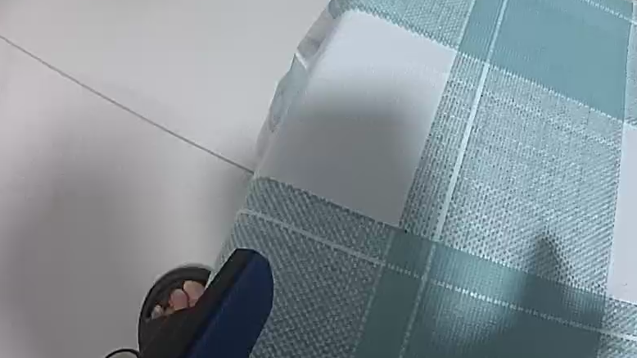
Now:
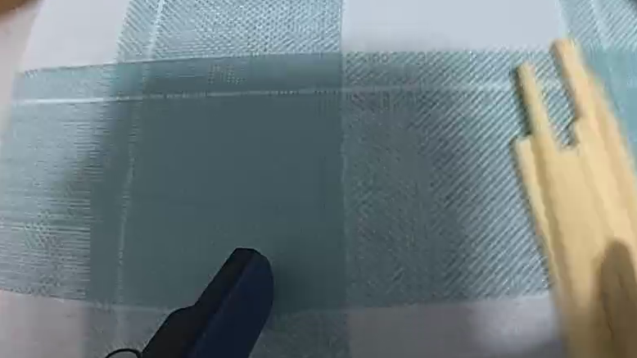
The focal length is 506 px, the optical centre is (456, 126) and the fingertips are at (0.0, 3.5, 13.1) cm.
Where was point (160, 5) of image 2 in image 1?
[451, 182]
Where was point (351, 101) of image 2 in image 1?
[605, 341]
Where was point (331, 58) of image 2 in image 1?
[596, 299]
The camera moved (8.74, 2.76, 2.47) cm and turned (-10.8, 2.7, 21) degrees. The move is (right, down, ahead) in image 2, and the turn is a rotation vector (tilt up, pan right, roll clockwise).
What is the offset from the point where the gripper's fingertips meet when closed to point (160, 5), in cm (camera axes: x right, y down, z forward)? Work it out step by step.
Same point in image 1: (451, 182)
Lens distortion: too large to triangulate
Depth ≈ 14.0 cm
Right of the camera ≈ -9.6 cm
Down from the camera ≈ -3.9 cm
Offset = (right, down, depth) − fingertips = (-9.6, -3.9, 14.0) − (0.0, 3.5, 13.1) = (-9.6, -7.4, 0.9) cm
Between the fingers? no
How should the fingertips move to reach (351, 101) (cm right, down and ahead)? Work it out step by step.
Same point in image 1: (605, 341)
Lens distortion: too large to triangulate
Depth ≈ 13.7 cm
Right of the camera = (x − centre x) × depth / focal length = (351 − 456) × 13.7 / 506 = -2.8 cm
Down from the camera = (y − centre y) × depth / focal length = (101 − 126) × 13.7 / 506 = -0.7 cm
Offset = (right, down, depth) − fingertips = (-2.8, -0.7, 13.7) − (0.0, 3.5, 13.1) = (-2.8, -4.2, 0.6) cm
Between the fingers? no
